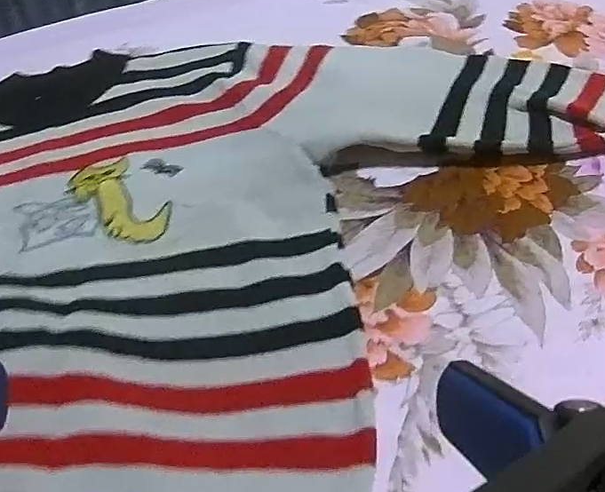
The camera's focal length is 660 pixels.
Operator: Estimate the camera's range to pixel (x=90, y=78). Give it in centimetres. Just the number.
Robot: 60.7
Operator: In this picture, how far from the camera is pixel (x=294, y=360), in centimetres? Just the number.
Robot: 34.7
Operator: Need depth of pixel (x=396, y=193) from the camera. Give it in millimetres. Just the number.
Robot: 448
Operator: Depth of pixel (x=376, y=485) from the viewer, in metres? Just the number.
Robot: 0.294
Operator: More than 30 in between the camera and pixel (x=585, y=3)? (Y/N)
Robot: N
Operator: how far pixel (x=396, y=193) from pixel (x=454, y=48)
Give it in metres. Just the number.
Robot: 0.214
